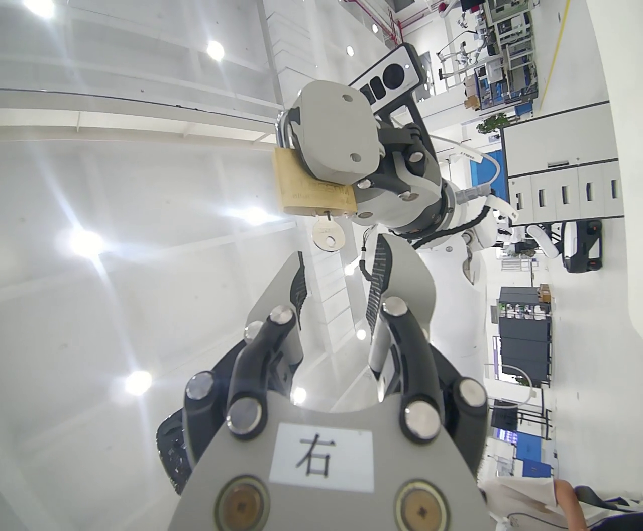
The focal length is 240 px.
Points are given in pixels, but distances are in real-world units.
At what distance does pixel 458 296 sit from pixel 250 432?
40.6cm

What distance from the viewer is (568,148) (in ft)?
4.83

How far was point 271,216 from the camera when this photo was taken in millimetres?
3631

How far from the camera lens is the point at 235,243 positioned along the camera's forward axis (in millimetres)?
3181

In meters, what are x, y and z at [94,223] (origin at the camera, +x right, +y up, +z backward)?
(-2.179, 0.256, -2.139)

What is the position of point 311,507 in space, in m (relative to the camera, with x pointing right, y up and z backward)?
(-0.003, -0.057, -0.049)

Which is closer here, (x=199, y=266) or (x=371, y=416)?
(x=371, y=416)

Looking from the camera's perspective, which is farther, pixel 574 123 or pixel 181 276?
pixel 181 276

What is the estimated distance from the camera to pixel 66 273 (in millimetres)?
1952

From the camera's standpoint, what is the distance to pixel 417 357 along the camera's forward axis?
3.05 inches

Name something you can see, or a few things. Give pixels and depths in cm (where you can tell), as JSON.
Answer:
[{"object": "brass padlock", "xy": [312, 189], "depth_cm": 15.0}, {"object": "silver key", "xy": [325, 235]}]

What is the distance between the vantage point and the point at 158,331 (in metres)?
2.49

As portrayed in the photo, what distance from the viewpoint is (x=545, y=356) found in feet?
14.40

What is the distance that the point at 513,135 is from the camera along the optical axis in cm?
164.8

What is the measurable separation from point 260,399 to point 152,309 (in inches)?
120.83

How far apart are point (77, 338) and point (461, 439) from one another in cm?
306.6

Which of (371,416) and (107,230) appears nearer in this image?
(371,416)

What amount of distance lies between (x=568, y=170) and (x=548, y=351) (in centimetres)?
468.0
